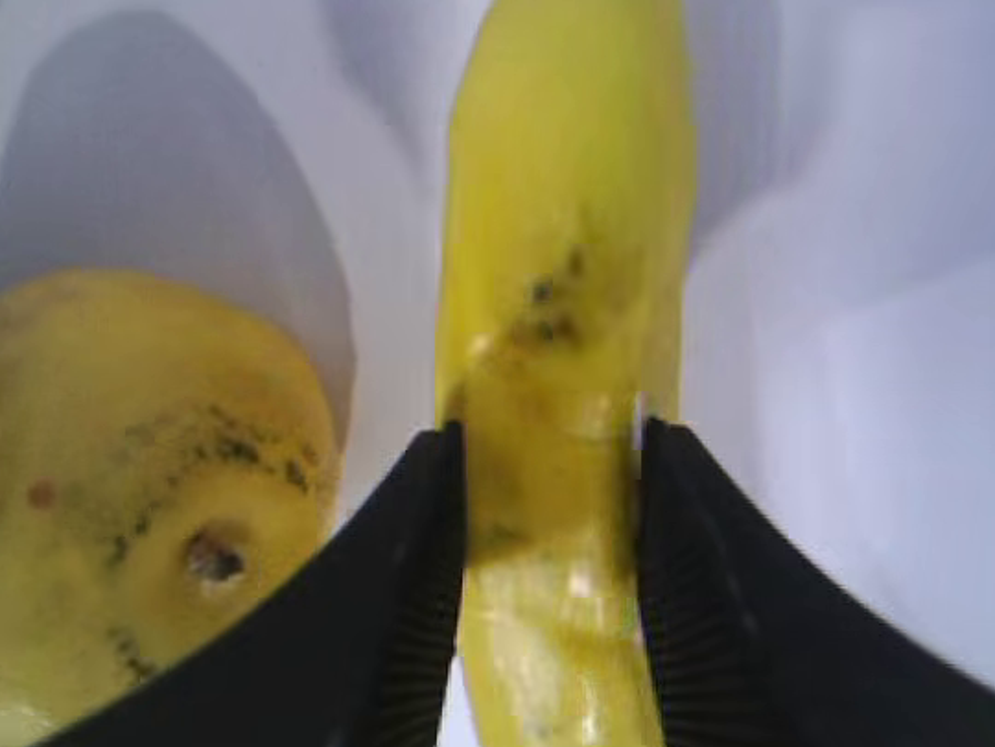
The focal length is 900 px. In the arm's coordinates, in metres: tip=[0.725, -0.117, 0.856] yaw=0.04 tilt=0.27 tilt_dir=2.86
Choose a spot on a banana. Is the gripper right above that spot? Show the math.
Banana: pixel (562, 314)
Going straight down, the gripper lands at: (548, 488)
Error right in the picture: about 0.003 m
Error up in the picture: about 0.027 m
Picture right, in the arm's axes = (cos(yaw), sin(yaw)) = (cos(0.04), sin(0.04)) = (0.999, 0.040)
Picture up, in the arm's axes = (-sin(yaw), cos(yaw)) = (-0.040, 0.999)
Move = error right * picture right + error up * picture up = 0.003 * (0.999, 0.040) + 0.027 * (-0.040, 0.999) = (0.002, 0.027) m
New position = tip + move = (0.725, -0.117) + (0.002, 0.027) = (0.727, -0.090) m
Length of the move = sqrt(0.002^2 + 0.027^2) = 0.027 m
Lined up (within 0.02 m)? 0.027 >= 0.02, so no
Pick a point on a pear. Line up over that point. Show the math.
Pear: pixel (131, 497)
Going straight down, the gripper lands at: (548, 488)
Error right in the picture: about -0.053 m
Error up in the picture: about -0.001 m
Picture right, in the arm's axes = (cos(yaw), sin(yaw)) = (cos(0.04), sin(0.04)) = (0.999, 0.040)
Picture up, in the arm's axes = (-sin(yaw), cos(yaw)) = (-0.040, 0.999)
Move = error right * picture right + error up * picture up = -0.053 * (0.999, 0.040) + (-0.001) * (-0.040, 0.999) = (-0.053, -0.003) m
New position = tip + move = (0.725, -0.117) + (-0.053, -0.003) = (0.672, -0.120) m
Length of the move = sqrt((-0.053)^2 + (-0.003)^2) = 0.053 m
Lined up to begin with (within 0.02 m)? 0.053 >= 0.02, so no
